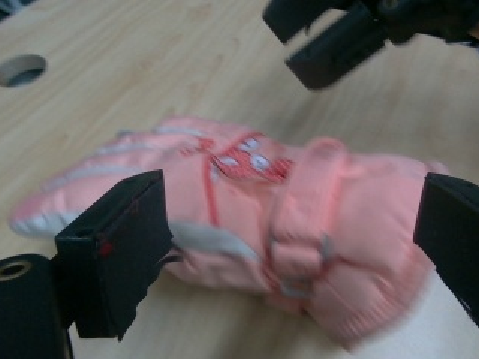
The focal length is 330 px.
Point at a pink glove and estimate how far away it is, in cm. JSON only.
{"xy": [291, 217], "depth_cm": 13.9}
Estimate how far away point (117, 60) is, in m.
0.330
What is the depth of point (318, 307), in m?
0.142
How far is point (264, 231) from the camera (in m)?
0.147
